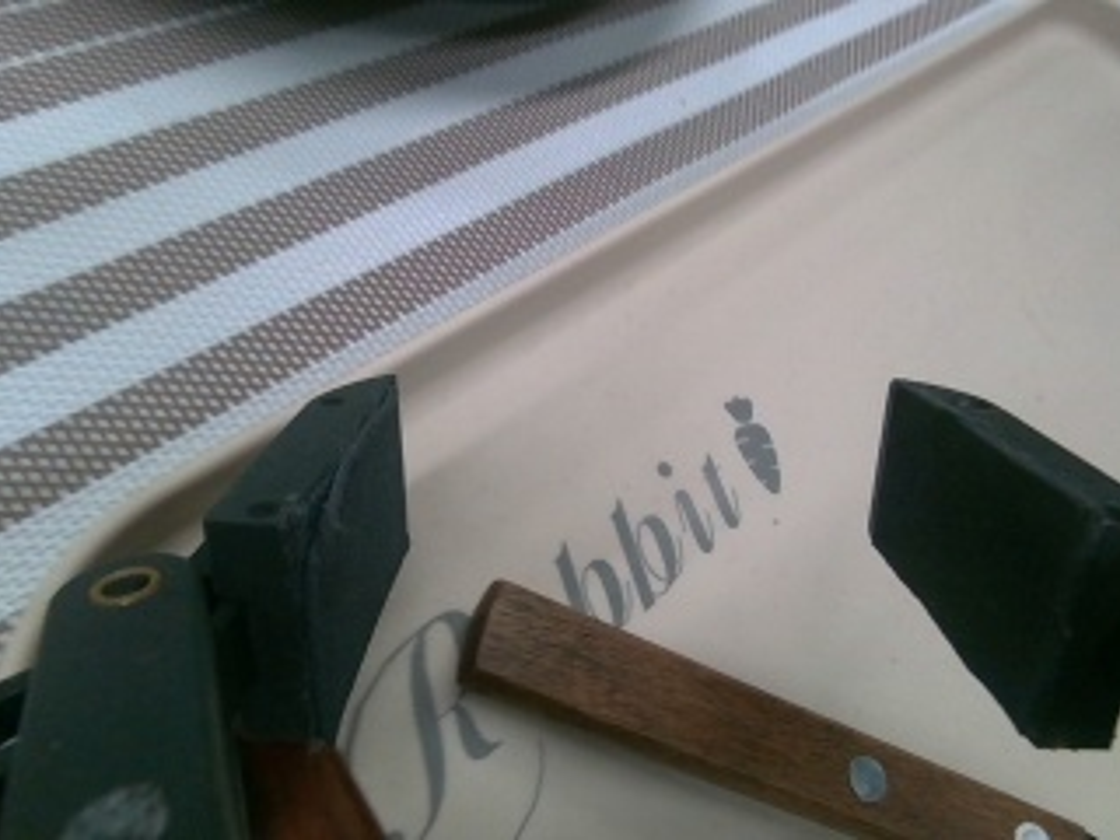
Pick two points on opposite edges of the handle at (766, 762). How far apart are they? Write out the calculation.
Real span ~ 1.5 cm
Opposite edges: (753, 797), (788, 706)
Span in the image = sqrt((788 - 753)**2 + (797 - 706)**2) = 97 px
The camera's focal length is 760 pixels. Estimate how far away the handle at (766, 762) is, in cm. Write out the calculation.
Distance = focal length * real span / span in the image = 760 * 1.5 / 97 = 11.8 cm
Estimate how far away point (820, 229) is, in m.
0.18
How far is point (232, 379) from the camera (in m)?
0.13
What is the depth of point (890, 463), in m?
0.10
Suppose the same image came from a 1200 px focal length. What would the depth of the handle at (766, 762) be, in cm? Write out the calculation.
Distance = focal length * real span / span in the image = 1200 * 1.5 / 97 = 18.6 cm
